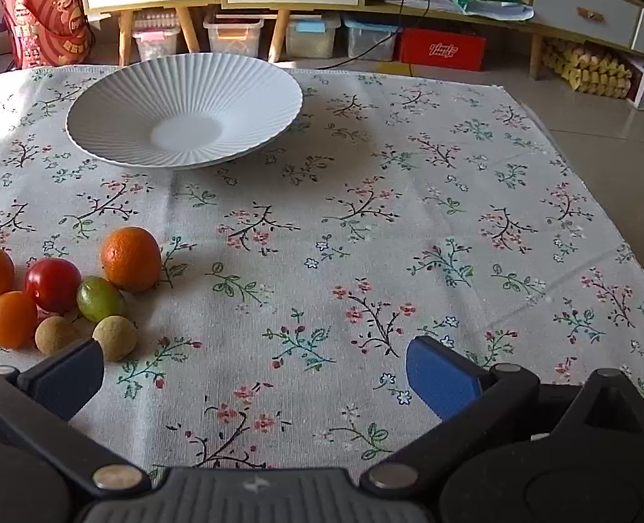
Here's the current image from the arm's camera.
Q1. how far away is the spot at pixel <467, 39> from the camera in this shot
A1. around 1281 mm

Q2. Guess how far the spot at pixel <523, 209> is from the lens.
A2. around 382 mm

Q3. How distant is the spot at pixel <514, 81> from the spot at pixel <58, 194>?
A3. around 1416 mm

